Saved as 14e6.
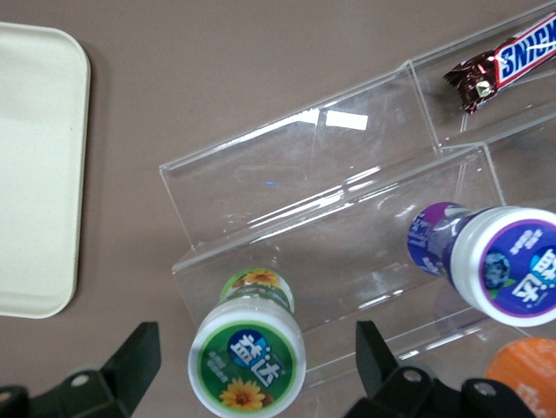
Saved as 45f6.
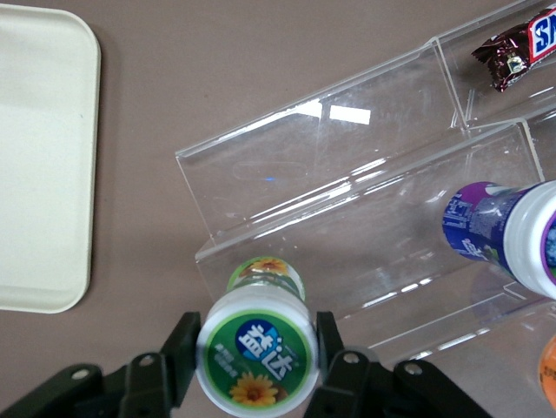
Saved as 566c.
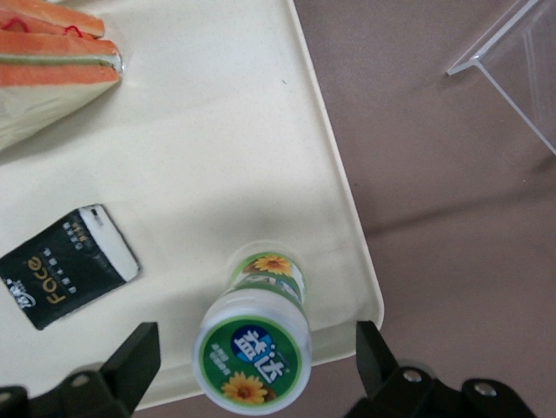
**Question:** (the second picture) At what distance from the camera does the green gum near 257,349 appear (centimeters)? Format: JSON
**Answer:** {"answer_cm": 14.2}

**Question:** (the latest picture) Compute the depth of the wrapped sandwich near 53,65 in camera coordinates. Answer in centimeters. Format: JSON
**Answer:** {"answer_cm": 16.8}

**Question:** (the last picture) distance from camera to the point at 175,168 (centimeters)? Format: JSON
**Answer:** {"answer_cm": 21.7}

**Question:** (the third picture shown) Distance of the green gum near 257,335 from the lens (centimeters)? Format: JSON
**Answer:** {"answer_cm": 14.4}

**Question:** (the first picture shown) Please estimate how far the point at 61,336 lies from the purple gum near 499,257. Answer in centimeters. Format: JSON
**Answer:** {"answer_cm": 37.3}

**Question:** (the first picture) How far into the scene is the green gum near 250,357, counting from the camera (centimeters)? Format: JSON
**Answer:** {"answer_cm": 15.1}

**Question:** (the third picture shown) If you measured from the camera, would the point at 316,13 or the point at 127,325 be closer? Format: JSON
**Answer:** {"answer": "point at 316,13"}

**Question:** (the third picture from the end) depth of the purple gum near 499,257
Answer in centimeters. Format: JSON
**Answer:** {"answer_cm": 15.0}

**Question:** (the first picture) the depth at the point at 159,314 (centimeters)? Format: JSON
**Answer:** {"answer_cm": 32.3}

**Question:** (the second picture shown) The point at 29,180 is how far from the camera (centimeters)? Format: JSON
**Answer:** {"answer_cm": 30.2}

